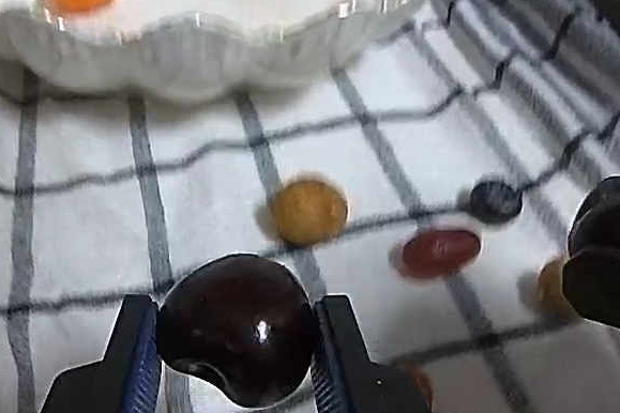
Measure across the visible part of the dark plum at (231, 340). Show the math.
Actual size: about 2.5 cm
Opposite edges: (208, 383), (276, 263)
Apparent size = sqrt((276 - 208)^2 + (383 - 263)^2) = 138 px
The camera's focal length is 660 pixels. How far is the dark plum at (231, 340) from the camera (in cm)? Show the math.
Depth = focal length * actual size / apparent size = 660 * 2.5 / 138 = 12.0 cm
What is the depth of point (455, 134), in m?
0.297
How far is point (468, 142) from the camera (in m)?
0.291
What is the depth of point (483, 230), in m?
0.252
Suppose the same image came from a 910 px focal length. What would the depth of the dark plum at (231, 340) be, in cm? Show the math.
Depth = focal length * actual size / apparent size = 910 * 2.5 / 138 = 16.5 cm
